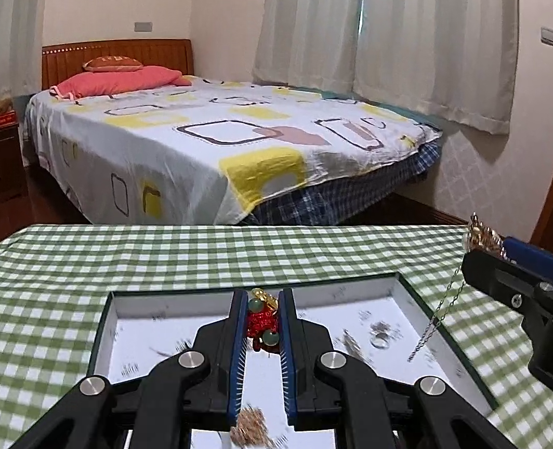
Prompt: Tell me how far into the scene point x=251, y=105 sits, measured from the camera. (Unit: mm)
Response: Point x=251, y=105 has a depth from the camera of 1243 mm.

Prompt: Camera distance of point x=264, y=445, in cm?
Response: In this image, the depth of point x=264, y=445 is roughly 20.5 cm.

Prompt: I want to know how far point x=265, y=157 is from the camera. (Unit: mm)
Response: Point x=265, y=157 appears at a camera distance of 614 mm.

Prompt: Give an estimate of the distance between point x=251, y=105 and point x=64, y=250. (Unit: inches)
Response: The actual distance between point x=251, y=105 and point x=64, y=250 is close to 39.4 in.

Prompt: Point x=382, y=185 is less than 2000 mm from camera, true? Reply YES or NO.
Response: YES

